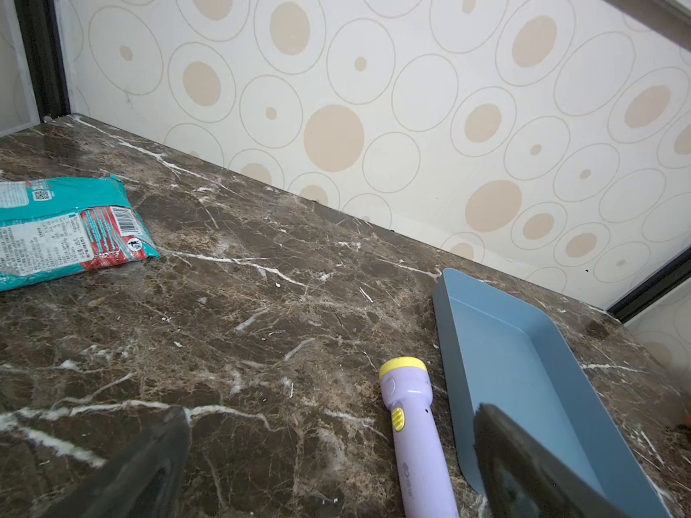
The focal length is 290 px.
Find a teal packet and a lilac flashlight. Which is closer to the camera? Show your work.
Teal packet: at (3, 234), depth ≈ 23.2 cm
Lilac flashlight: at (404, 374), depth ≈ 25.6 cm
Depths: 23.2 < 25.6
Closer: teal packet
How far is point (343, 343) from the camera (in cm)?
31.1
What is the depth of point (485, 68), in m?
0.44
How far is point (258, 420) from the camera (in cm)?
22.5
